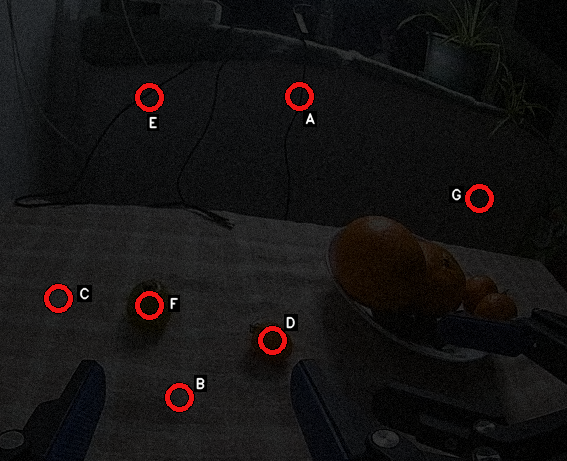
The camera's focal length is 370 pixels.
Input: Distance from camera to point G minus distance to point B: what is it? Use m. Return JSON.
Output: {"answer_m": 0.64}
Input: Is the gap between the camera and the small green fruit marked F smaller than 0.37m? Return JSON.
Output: {"answer": true}
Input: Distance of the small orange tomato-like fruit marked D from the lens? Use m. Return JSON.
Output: {"answer_m": 0.24}
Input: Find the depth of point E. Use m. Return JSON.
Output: {"answer_m": 0.54}
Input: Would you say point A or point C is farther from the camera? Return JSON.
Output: {"answer": "point A"}
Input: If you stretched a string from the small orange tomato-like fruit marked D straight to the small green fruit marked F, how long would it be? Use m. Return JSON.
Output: {"answer_m": 0.08}
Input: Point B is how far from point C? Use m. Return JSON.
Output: {"answer_m": 0.12}
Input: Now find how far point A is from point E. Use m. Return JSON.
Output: {"answer_m": 0.25}
